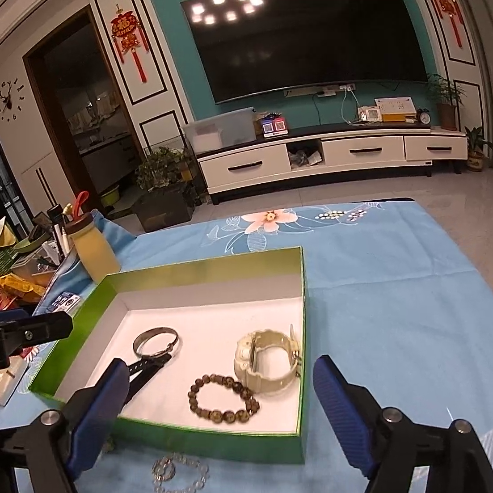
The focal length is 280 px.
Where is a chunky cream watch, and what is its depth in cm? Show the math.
Pixel: (253, 342)
Opposite edges: (234, 367), (300, 356)
Span in pixels = sqrt((300 - 234)^2 + (367 - 356)^2) = 67 px
Actual span: about 6.1 cm
Distance = focal length * actual span / span in pixels = 280 * 6.1 / 67 = 25.5 cm
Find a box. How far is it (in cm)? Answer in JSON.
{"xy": [218, 300], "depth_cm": 35.9}
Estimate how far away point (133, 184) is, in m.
3.40
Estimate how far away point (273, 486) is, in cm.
17.2
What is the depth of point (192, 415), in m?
0.24
